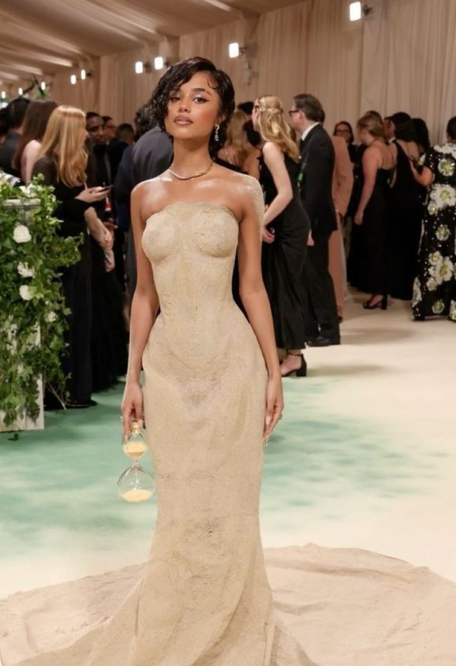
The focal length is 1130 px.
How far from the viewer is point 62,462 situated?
16.7 ft

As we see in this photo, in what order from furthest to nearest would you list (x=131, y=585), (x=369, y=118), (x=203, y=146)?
(x=369, y=118)
(x=131, y=585)
(x=203, y=146)

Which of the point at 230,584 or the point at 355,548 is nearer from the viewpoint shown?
the point at 230,584

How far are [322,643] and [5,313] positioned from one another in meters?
2.84

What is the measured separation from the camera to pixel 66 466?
5030mm

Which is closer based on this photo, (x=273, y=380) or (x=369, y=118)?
(x=273, y=380)

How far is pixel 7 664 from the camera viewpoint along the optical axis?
2992 millimetres

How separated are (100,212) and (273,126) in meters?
1.20

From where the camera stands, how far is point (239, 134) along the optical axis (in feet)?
23.2

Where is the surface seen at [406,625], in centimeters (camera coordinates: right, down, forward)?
(52, 85, 330)

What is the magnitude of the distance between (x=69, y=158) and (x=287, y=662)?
3.69 meters

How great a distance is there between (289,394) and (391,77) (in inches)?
250

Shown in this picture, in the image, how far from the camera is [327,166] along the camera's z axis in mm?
8102

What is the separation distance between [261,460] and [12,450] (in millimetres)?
2602

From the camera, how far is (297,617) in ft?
10.9

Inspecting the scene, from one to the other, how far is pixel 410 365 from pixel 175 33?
1071 centimetres

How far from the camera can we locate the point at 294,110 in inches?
317

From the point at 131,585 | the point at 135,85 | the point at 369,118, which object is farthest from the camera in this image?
the point at 135,85

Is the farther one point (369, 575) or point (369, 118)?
point (369, 118)

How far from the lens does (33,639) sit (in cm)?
316

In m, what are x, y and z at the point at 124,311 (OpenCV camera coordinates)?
(-0.68, -0.14, 7.49)

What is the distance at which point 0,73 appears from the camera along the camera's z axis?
84.8 feet

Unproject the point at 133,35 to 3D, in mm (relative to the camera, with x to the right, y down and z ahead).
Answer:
(-1488, -4662, 17860)
